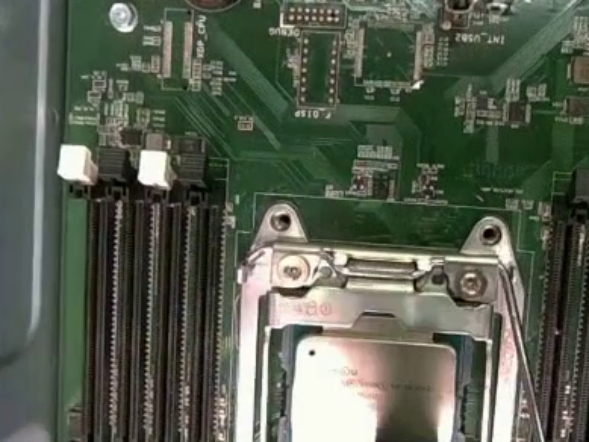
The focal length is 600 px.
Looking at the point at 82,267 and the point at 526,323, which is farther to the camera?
the point at 82,267

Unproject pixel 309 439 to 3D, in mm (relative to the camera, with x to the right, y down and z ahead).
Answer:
(4, 58, 159)

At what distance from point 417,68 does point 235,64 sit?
49mm

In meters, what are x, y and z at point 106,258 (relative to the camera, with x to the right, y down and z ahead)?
(-0.051, 0.010, 0.170)

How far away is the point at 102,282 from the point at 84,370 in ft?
0.085

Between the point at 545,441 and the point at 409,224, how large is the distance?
0.227 feet

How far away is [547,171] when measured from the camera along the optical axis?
15.0 centimetres

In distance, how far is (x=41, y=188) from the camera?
0.553 feet

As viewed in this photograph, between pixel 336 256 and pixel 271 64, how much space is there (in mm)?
54

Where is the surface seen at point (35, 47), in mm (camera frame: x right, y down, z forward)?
(-67, -45, 164)

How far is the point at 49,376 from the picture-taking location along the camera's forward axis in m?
0.178

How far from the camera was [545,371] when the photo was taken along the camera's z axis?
0.152m

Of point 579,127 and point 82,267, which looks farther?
point 82,267

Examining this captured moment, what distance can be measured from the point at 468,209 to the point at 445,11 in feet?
0.171

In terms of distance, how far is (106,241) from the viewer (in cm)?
17.0

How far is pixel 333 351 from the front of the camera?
0.156m

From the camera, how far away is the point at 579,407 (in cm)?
15.1

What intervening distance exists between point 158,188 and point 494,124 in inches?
3.49

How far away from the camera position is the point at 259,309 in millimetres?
165

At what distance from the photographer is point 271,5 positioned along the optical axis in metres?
0.160

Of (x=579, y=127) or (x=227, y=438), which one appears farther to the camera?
(x=227, y=438)
